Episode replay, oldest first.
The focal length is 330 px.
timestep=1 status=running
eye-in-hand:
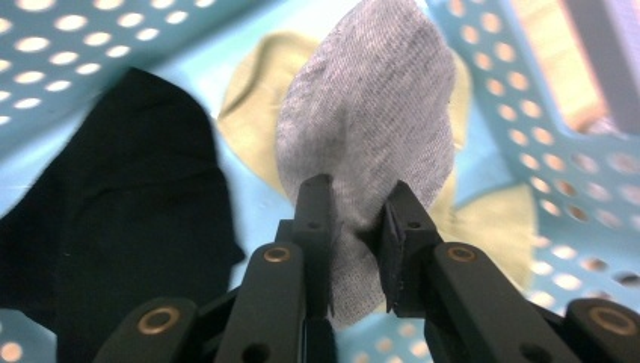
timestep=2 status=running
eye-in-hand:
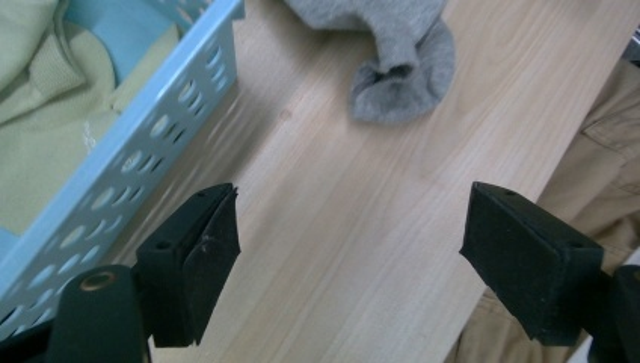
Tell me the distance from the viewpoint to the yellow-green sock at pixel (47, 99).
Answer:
Looking through the camera, the yellow-green sock at pixel (47, 99) is about 14.3 cm away.
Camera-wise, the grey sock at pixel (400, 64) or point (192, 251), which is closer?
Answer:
The grey sock at pixel (400, 64) and point (192, 251) differ in depth, and the closer of them is point (192, 251).
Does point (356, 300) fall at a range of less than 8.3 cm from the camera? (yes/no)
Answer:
no
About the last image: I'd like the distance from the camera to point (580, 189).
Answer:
The distance from the camera to point (580, 189) is 27.1 cm.
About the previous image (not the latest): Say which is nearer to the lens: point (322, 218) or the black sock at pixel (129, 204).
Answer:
Between point (322, 218) and the black sock at pixel (129, 204), the one that comes first in depth is point (322, 218).
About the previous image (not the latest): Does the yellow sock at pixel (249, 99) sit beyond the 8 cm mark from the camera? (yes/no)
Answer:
yes
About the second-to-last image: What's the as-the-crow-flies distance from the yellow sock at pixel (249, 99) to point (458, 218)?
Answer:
The actual distance between the yellow sock at pixel (249, 99) and point (458, 218) is close to 13.3 cm.
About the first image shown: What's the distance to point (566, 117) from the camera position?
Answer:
From where the picture was taken, point (566, 117) is about 20.2 cm away.
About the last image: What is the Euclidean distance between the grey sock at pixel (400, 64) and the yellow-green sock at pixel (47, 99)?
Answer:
The actual distance between the grey sock at pixel (400, 64) and the yellow-green sock at pixel (47, 99) is close to 15.9 cm.
